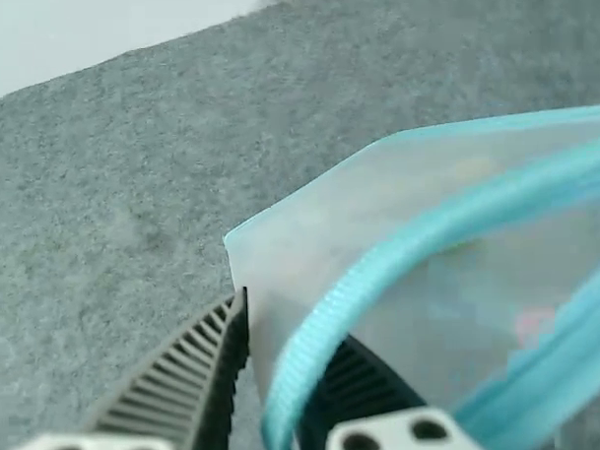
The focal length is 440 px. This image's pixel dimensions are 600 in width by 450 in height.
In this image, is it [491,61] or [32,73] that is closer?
[491,61]

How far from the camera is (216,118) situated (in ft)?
1.147

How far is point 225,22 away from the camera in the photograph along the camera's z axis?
16.14 inches

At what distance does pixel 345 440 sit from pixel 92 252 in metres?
0.282

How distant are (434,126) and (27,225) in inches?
12.01

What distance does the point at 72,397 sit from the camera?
259mm

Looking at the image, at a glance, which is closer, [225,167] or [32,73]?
[225,167]

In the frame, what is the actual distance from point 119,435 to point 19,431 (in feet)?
0.794

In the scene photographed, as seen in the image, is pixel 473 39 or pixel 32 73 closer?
pixel 473 39

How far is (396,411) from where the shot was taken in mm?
79

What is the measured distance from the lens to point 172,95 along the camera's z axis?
14.60 inches

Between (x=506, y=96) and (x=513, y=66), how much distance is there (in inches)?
1.22

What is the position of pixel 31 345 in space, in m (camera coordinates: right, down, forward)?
(-0.170, 0.076, 0.282)

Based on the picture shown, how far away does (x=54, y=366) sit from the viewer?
0.271m

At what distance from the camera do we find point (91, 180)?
33.9 cm

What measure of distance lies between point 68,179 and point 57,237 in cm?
5.2

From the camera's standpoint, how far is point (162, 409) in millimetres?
81

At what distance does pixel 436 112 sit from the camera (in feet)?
1.042

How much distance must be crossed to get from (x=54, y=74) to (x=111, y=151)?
5.07 inches

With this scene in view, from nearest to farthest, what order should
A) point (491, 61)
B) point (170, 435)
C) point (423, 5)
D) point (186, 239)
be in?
1. point (170, 435)
2. point (186, 239)
3. point (491, 61)
4. point (423, 5)

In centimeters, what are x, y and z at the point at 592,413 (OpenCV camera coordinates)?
(13.5, 8.7, 20.5)

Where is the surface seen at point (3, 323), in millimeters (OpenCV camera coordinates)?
(-195, 65, 294)

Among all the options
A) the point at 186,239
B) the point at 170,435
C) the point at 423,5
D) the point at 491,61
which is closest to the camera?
the point at 170,435
